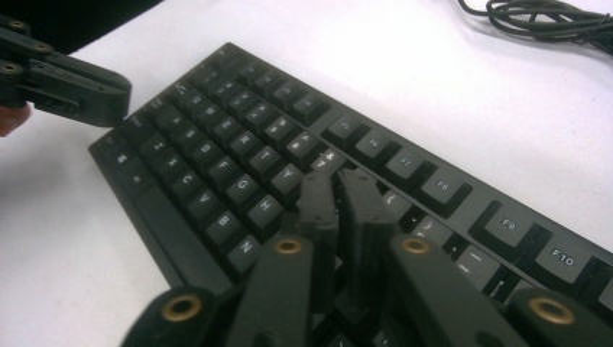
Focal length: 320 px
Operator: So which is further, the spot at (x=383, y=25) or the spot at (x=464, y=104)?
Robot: the spot at (x=383, y=25)
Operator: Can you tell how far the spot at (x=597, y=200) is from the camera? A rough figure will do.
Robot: 14 centimetres
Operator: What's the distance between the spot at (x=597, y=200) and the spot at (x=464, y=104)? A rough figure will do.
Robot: 8 centimetres
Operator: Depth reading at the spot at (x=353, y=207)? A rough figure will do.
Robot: 8 centimetres
